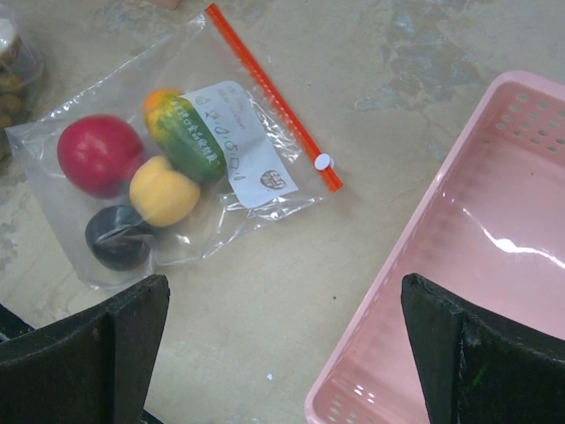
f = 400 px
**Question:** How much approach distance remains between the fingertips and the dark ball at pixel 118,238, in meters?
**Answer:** roughly 0.147 m

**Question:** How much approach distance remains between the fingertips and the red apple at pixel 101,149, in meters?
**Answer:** roughly 0.215 m

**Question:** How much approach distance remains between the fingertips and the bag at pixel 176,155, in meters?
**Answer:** roughly 0.203 m

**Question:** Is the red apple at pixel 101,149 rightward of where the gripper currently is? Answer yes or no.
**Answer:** no

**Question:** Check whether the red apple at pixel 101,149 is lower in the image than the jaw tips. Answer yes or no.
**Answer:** no

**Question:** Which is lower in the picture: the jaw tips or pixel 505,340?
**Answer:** pixel 505,340

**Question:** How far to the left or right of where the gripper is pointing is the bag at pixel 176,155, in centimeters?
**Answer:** 9.9 cm to the left

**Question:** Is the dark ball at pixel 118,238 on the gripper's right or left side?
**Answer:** left

